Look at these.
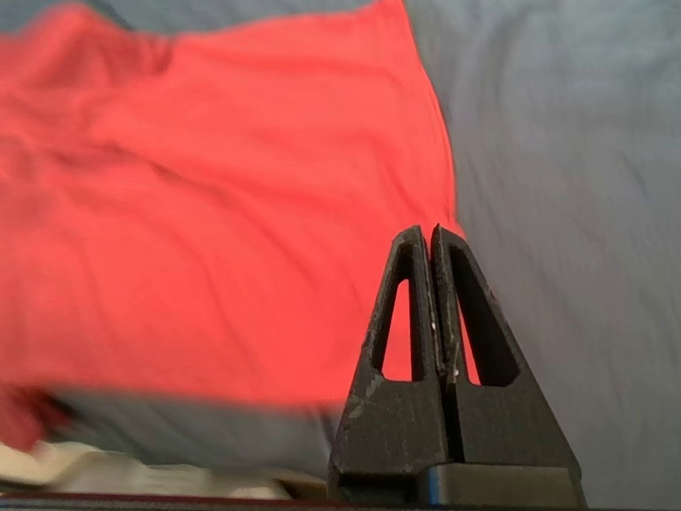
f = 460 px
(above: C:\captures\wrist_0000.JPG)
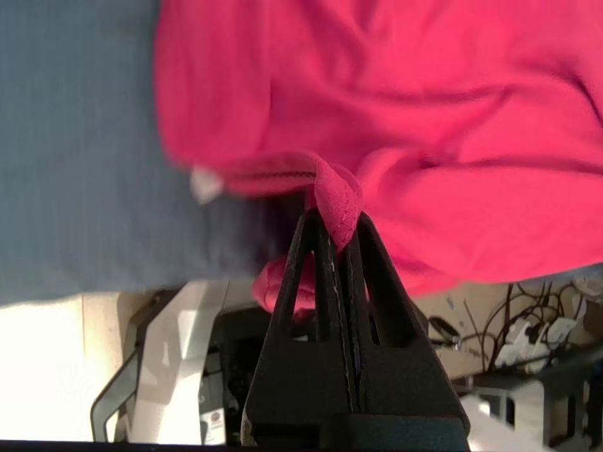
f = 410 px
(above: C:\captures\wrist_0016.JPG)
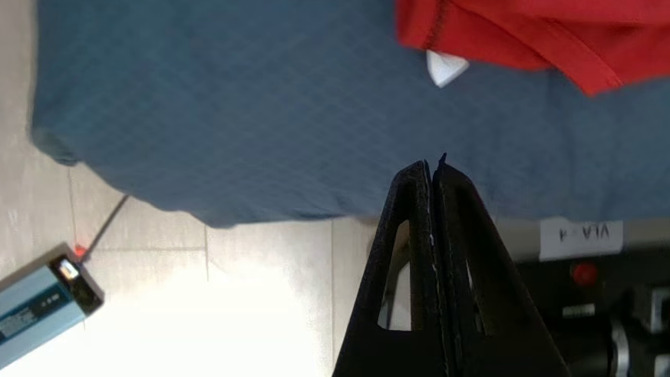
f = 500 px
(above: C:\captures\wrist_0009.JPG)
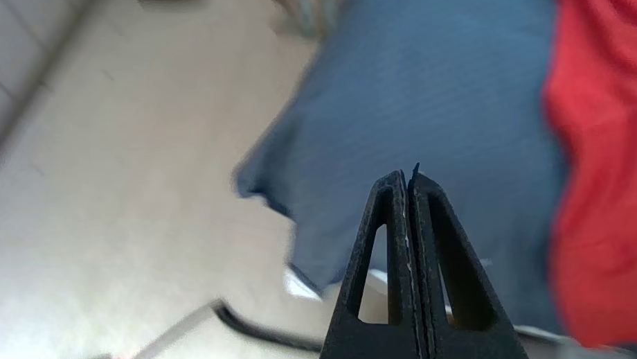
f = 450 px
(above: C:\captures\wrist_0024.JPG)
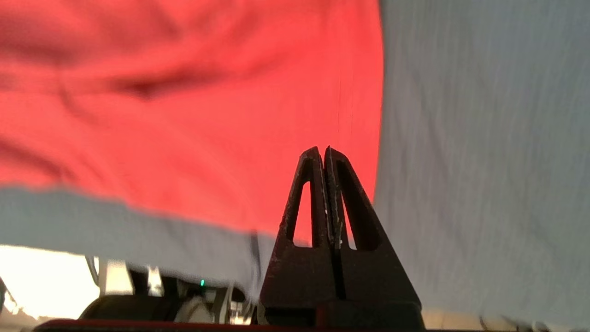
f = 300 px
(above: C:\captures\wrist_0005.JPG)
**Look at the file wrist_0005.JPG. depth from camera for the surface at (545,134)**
6.6 inches

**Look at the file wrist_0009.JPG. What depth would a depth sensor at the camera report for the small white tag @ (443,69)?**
7.9 inches

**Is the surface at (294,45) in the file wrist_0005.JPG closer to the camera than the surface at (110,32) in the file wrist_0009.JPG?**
yes

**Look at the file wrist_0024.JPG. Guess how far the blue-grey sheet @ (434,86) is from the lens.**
13.0 inches

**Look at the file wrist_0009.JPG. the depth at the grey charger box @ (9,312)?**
33.3 inches

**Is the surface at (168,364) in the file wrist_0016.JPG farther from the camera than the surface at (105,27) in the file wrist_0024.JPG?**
no

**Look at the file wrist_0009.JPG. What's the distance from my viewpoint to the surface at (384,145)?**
9.1 inches

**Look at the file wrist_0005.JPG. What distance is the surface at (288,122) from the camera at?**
6.6 inches

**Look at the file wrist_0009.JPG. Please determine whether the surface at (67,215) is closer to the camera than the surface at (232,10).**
no

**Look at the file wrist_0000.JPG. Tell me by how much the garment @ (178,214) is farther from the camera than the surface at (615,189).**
2.1 inches

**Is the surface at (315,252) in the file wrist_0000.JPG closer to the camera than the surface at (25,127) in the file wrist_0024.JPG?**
yes

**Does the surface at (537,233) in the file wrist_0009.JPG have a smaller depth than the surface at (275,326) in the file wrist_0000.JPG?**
no

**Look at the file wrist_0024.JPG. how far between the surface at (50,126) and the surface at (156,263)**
17.4 inches

